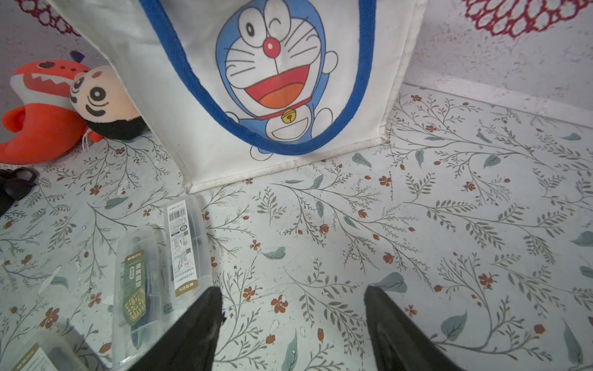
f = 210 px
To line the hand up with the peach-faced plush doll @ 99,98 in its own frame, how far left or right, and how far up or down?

left 30.1 cm and up 5.3 cm

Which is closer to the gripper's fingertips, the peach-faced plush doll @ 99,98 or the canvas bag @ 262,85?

the canvas bag

